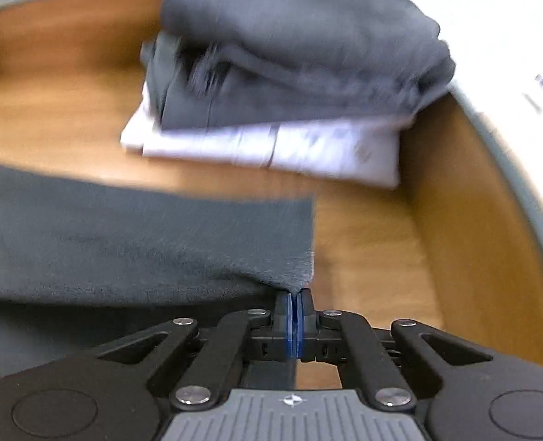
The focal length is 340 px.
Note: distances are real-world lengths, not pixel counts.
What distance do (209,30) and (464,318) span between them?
0.31m

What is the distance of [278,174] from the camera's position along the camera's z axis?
35.1cm

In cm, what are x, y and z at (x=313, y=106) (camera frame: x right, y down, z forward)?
(3.6, -10.0, 28.4)

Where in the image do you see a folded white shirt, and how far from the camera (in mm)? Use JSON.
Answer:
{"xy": [285, 145], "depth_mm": 329}

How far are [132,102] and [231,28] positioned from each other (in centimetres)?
23.2

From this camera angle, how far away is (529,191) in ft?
0.60

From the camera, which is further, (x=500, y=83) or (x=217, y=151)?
(x=217, y=151)

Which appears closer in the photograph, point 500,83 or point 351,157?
point 500,83

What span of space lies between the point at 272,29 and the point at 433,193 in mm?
209

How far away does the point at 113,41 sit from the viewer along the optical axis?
0.43 metres

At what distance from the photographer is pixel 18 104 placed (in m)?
0.38

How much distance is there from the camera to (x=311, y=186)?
0.35 metres

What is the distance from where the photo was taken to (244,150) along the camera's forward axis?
0.33 m

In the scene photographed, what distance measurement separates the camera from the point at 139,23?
415 mm

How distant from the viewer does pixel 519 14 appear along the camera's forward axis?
0.620 ft

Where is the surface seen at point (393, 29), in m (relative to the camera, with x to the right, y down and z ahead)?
(0.098, -0.156, 0.234)

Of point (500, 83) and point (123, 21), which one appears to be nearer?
point (500, 83)

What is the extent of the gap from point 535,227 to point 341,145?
212mm
